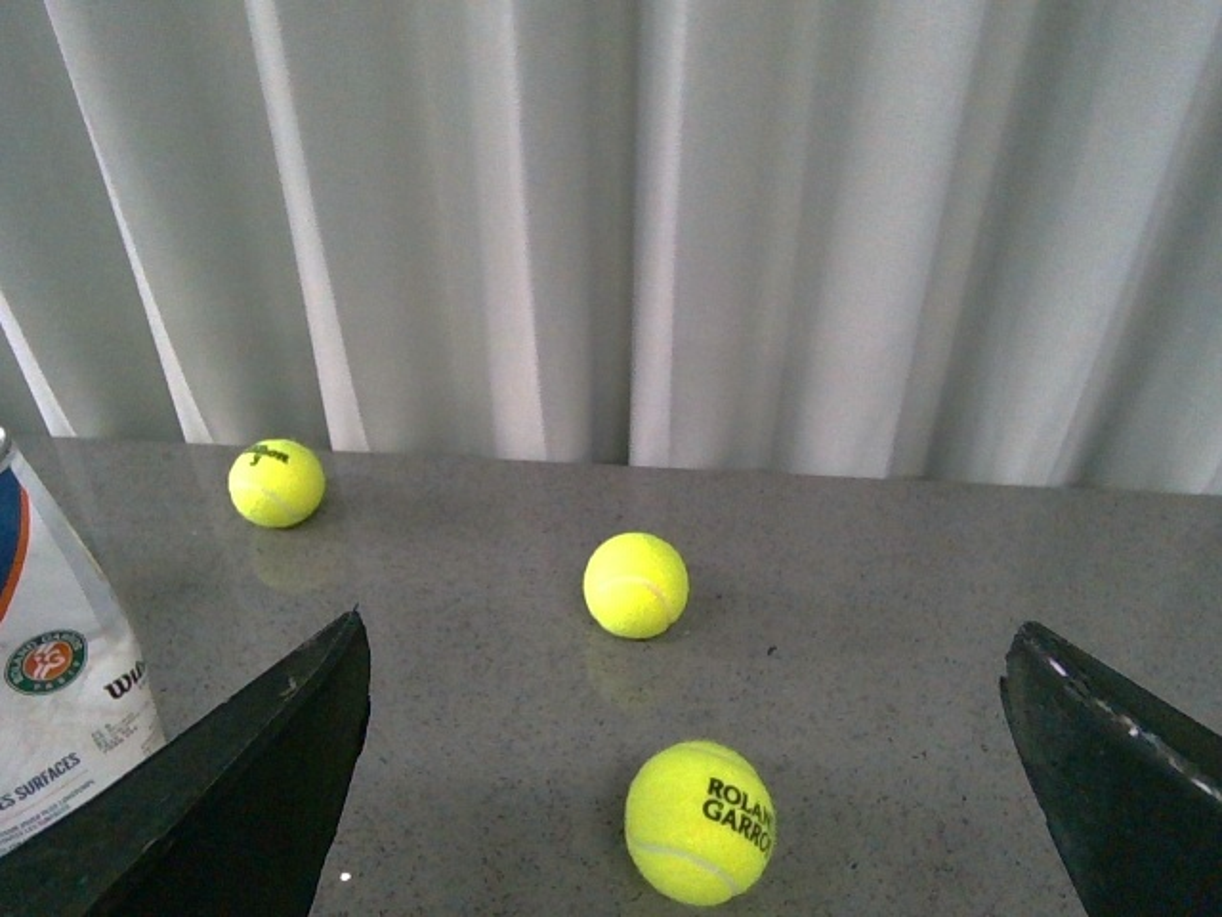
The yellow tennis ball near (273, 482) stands 6.7 cm high.
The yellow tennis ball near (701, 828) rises 6.4 cm from the tabletop.
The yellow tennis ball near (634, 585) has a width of 6.6 cm.
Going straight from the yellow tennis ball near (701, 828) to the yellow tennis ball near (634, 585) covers 16.7 cm.
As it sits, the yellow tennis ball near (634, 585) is 6.2 cm tall.
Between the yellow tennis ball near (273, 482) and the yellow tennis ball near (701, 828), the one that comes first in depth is the yellow tennis ball near (701, 828).
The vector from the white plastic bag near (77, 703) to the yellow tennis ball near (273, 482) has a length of 30.9 cm.
